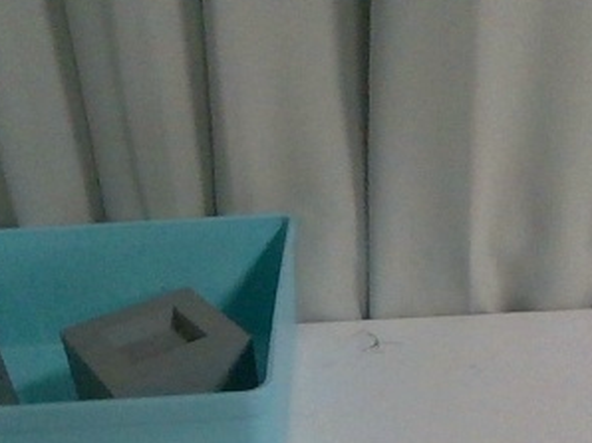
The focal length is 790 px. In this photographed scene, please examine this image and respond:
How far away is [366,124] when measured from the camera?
1.927 ft

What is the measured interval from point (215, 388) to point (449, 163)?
23.3cm

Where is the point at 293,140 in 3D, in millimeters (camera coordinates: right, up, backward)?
(-1, 58, -592)

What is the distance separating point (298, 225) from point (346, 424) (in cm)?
16.6

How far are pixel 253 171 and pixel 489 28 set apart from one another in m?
0.196

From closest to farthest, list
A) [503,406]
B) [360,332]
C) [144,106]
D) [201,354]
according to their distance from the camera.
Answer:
[201,354], [503,406], [144,106], [360,332]

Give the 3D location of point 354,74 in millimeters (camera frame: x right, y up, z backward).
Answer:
(42, 102, -572)

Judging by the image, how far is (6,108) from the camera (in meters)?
0.584

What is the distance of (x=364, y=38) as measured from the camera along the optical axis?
56.1 cm

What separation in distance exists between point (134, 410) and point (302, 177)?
252mm

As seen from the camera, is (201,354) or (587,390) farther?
(587,390)

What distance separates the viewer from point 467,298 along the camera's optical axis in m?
0.636

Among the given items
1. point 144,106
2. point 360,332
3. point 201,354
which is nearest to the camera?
point 201,354

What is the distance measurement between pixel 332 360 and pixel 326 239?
0.312 ft

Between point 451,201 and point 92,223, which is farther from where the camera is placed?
point 92,223

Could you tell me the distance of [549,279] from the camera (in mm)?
629

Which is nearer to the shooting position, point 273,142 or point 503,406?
point 503,406

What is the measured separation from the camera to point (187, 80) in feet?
1.910

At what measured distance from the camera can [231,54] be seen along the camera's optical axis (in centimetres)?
56.1

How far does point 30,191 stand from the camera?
0.613 metres

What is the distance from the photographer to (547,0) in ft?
1.759

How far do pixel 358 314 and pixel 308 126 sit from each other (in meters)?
0.166

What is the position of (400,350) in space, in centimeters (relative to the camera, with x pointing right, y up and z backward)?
(8.1, -10.0, -60.6)
